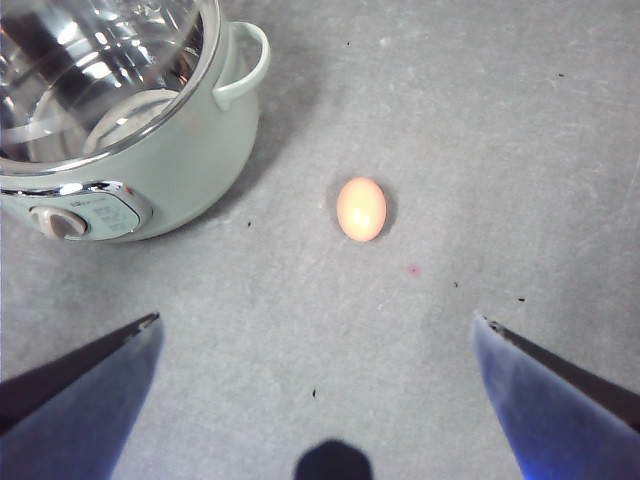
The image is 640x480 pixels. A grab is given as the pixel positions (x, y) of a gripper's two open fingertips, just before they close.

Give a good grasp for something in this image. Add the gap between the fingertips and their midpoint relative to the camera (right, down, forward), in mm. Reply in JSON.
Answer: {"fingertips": [[327, 217], [397, 215]], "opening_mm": 62, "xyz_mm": [30, -20, 403]}

